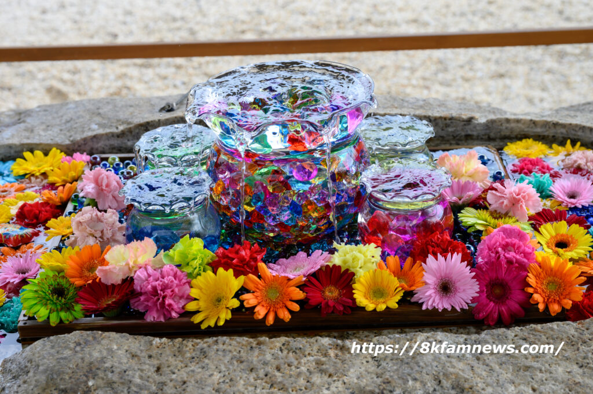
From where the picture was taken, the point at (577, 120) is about 5.7 feet away.
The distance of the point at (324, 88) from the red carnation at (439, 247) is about 0.9 feet.
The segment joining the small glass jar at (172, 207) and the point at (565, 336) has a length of 1.7 feet.
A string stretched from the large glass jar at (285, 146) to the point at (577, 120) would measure 2.3 feet.
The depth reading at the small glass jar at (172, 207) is 4.2 feet.
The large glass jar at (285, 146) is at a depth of 4.3 feet.
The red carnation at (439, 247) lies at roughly 4.2 feet from the camera.
